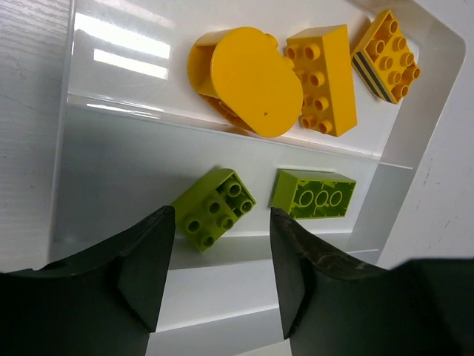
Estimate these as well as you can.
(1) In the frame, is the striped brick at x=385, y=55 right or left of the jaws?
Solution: Right.
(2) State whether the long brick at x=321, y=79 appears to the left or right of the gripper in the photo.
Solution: Right.
